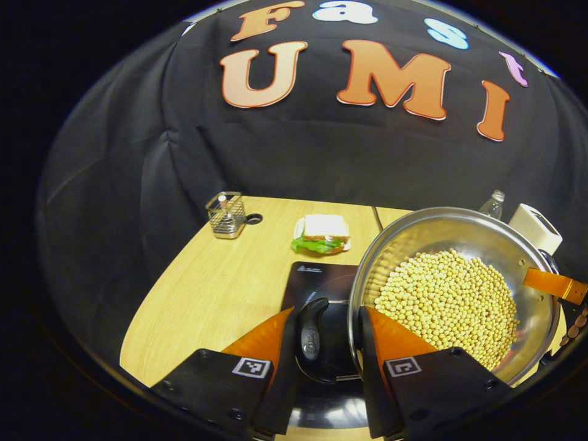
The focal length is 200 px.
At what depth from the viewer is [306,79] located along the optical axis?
1.495 ft

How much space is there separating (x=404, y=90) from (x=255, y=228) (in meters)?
0.653

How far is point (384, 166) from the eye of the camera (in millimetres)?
576

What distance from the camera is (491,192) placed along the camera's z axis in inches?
17.56

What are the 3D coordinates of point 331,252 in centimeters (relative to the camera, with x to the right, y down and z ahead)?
(8.5, 8.2, 43.5)

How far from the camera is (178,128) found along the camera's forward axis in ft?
1.955

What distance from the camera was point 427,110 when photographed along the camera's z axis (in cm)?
40.0

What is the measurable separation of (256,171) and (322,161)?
0.843 ft

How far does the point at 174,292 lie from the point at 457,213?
1.721 feet

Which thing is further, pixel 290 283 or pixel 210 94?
pixel 210 94

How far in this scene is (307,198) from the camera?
744mm

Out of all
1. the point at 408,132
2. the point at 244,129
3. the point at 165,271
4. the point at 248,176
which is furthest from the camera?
the point at 248,176

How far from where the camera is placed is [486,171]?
0.417m

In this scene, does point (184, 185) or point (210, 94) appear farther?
point (184, 185)

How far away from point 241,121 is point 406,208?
0.707m

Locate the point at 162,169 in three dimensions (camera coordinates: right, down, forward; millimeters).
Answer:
(-512, -216, 597)

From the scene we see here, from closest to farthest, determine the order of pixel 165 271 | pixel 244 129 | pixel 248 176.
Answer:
pixel 165 271 → pixel 244 129 → pixel 248 176

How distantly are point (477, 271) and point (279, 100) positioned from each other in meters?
0.691

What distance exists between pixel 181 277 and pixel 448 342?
19.22 inches

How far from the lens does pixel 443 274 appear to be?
0.171m

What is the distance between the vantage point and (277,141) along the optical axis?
0.621 metres

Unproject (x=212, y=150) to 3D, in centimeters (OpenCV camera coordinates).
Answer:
(-34.4, -31.7, 70.7)
